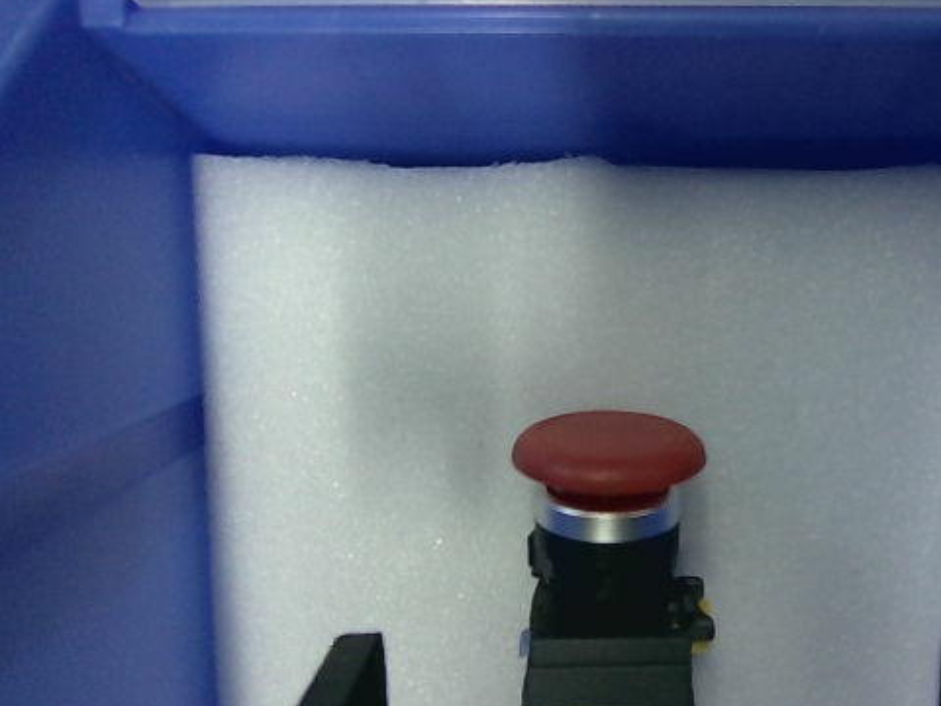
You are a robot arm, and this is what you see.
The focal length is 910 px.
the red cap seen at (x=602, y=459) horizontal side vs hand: Left
